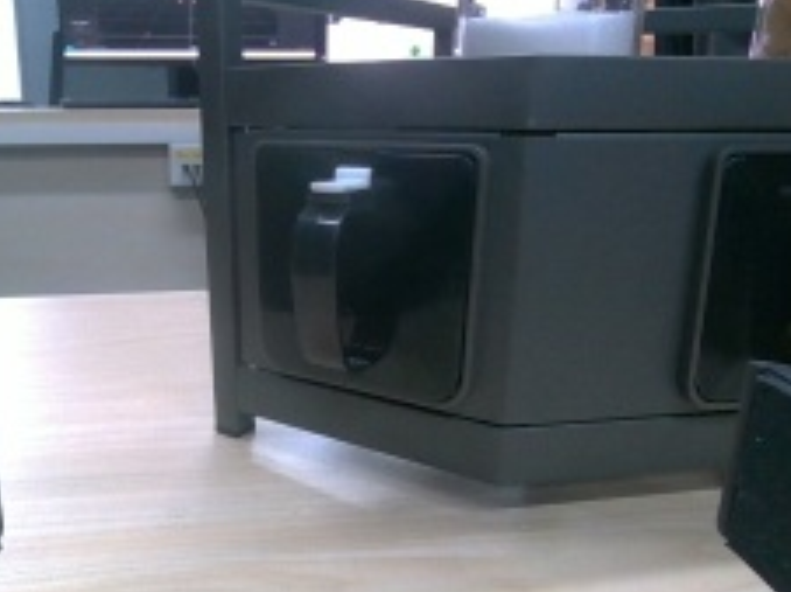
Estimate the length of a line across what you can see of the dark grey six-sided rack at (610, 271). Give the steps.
Actual span ≈ 12.4 cm
Edge pixels: (573, 482), (626, 58)
Apparent span = sqrt((626 - 573)^2 + (482 - 58)^2) = 427 px
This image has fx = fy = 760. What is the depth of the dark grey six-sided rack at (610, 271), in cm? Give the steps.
Depth = focal length * actual span / apparent span = 760 * 12.4 / 427 = 22.1 cm
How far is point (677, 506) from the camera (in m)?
0.25
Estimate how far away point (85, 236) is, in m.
1.56
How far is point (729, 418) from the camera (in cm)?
24.3
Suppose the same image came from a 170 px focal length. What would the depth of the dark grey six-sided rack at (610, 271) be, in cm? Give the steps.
Depth = focal length * actual span / apparent span = 170 * 12.4 / 427 = 4.9 cm
